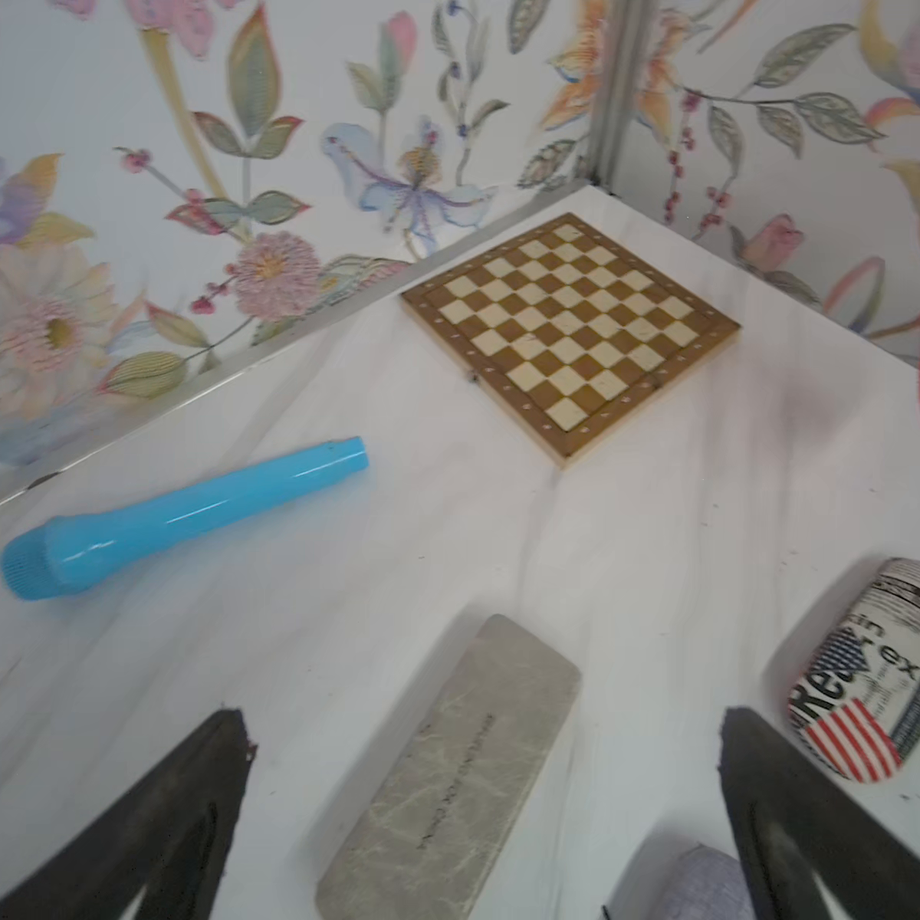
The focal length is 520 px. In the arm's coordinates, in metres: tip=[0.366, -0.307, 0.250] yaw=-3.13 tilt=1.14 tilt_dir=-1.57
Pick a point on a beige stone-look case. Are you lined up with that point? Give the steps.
Beige stone-look case: pixel (458, 781)
Spot straight below the gripper: (475, 830)
Offset right in the image ≈ -0.010 m
Offset up in the image ≈ 0.020 m
Image right, in the arm's axes = (cos(yaw), sin(yaw)) = (cos(-3.13), sin(-3.13)) = (-1.000, -0.012)
Image up, in the arm's axes = (-sin(yaw), cos(yaw)) = (0.012, -1.000)
Move = offset right · image right + offset up · image up = -0.010 · (-1.000, -0.012) + 0.020 · (0.012, -1.000) = (0.010, -0.020) m
New position = tip + move = (0.366, -0.307) + (0.010, -0.020) = (0.376, -0.327) m
Length of the move = √(0.010² + (-0.020)²) = 0.022 m
Lined up (within 0.02 m)? 0.022 ≥ 0.02, so no
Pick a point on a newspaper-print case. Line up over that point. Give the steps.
Newspaper-print case: pixel (888, 668)
Spot straight below the gripper: (475, 830)
Offset right in the image ≈ 0.243 m
Offset up in the image ≈ 0.073 m
Image right, in the arm's axes = (cos(yaw), sin(yaw)) = (cos(-3.13), sin(-3.13)) = (-1.000, -0.012)
Image up, in the arm's axes = (-sin(yaw), cos(yaw)) = (0.012, -1.000)
Move = offset right · image right + offset up · image up = 0.243 · (-1.000, -0.012) + 0.073 · (0.012, -1.000) = (-0.242, -0.076) m
New position = tip + move = (0.366, -0.307) + (-0.242, -0.076) = (0.124, -0.383) m
Length of the move = √((-0.242)² + (-0.076)²) = 0.254 m
Already lined up (within 0.02 m)? 0.254 ≥ 0.02, so no
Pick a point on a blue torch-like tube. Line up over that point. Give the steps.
Blue torch-like tube: pixel (179, 517)
Spot straight below the gripper: (475, 830)
Offset right in the image ≈ -0.202 m
Offset up in the image ≈ 0.162 m
Image right, in the arm's axes = (cos(yaw), sin(yaw)) = (cos(-3.13), sin(-3.13)) = (-1.000, -0.012)
Image up, in the arm's axes = (-sin(yaw), cos(yaw)) = (0.012, -1.000)
Move = offset right · image right + offset up · image up = -0.202 · (-1.000, -0.012) + 0.162 · (0.012, -1.000) = (0.204, -0.160) m
New position = tip + move = (0.366, -0.307) + (0.204, -0.160) = (0.570, -0.467) m
Length of the move = √(0.204² + (-0.160)²) = 0.259 m
Already lined up (within 0.02 m)? 0.259 ≥ 0.02, so no
